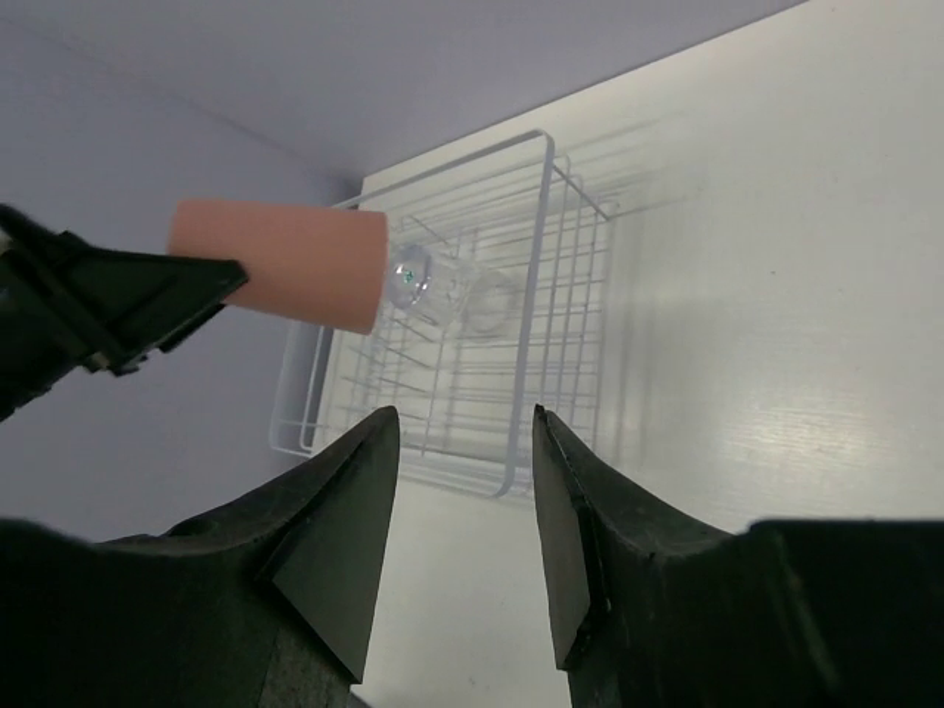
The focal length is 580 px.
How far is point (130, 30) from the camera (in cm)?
63.3
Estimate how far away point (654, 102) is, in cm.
54.9
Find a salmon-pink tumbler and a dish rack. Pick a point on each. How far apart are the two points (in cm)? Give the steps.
Salmon-pink tumbler: pixel (313, 261), depth: about 35.6 cm
Dish rack: pixel (509, 210), depth: about 66.4 cm
Difference across the image: about 17.1 cm
Depth difference = 66.4 - 35.6 = 30.8 cm
Total distance = sqrt(difference across the image^2 + depth difference^2) = sqrt(17.1^2 + 30.8^2) = 35.2 cm
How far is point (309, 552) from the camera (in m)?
0.08
